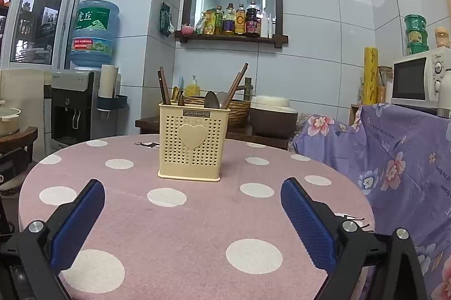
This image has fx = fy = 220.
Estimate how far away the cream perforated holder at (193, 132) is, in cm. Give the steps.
Physical size ≈ 12.8 cm
Edge pixels: (160, 140), (223, 144)
Size in the image = √((223 - 160)² + (144 - 140)²) = 63 px
Distance = focal length · physical size / size in the image = 220 · 12.8 / 63 = 44.7 cm
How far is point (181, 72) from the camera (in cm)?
155.6
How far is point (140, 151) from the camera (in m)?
0.620
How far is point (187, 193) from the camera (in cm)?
38.8
